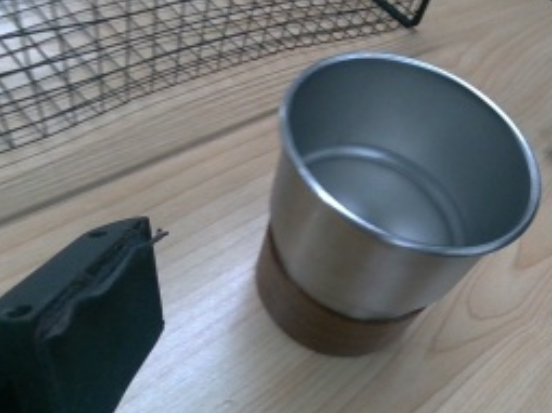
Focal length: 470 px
Test: the shiny steel cup width greater than 4 cm? Yes or no?
=> yes
